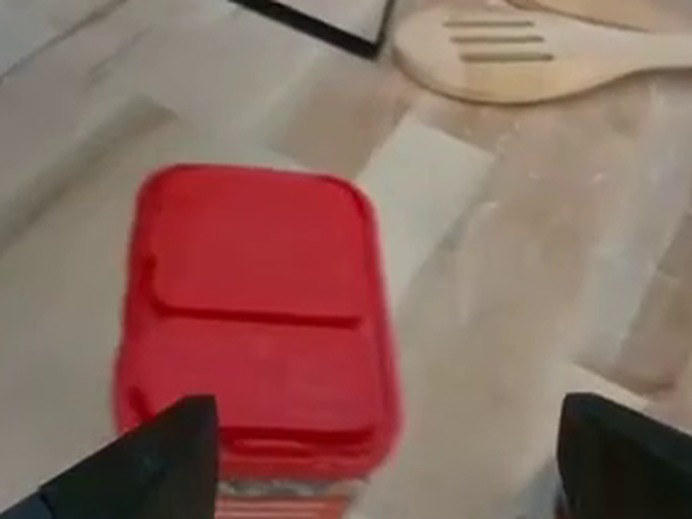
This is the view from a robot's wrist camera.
Operator: Give me the range from the camera to the red box @ 252,378. Tell me briefly.
Robot: 13.2 cm.
Operator: Checking: how far is the spot at pixel 430,310 from my camera right now? Tell me briefly.
Robot: 25.8 cm, roughly.
Operator: The spot at pixel 164,508 is it farther from camera than the spot at pixel 105,352?
Robot: Nope.
Operator: please estimate depth for the spot at pixel 64,447
Tell me briefly.
Robot: Looks like 20.0 cm.
